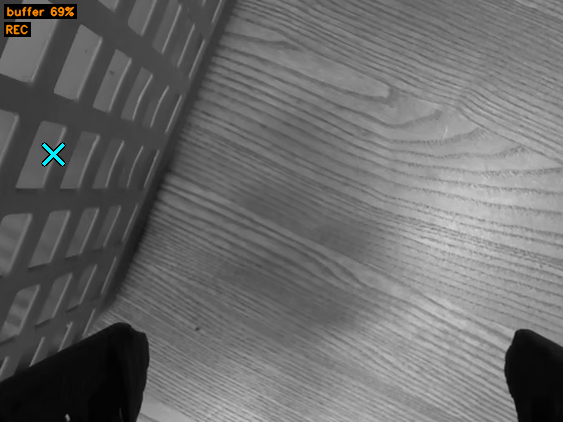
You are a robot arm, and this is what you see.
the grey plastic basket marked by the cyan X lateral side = left
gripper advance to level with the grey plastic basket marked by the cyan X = 6.7 cm
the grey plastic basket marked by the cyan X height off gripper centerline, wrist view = up 2.9 cm
